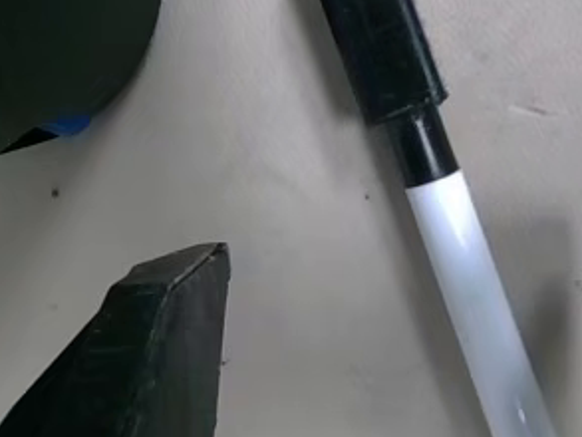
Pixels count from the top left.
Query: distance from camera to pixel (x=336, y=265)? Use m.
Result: 0.128 m
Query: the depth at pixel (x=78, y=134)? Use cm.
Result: 13.1 cm
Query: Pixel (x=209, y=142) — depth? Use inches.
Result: 5.0 in
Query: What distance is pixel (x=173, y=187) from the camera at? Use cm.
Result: 13.1 cm
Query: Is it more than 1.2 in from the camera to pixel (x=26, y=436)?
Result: yes
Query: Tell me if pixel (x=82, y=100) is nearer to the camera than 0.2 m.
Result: yes
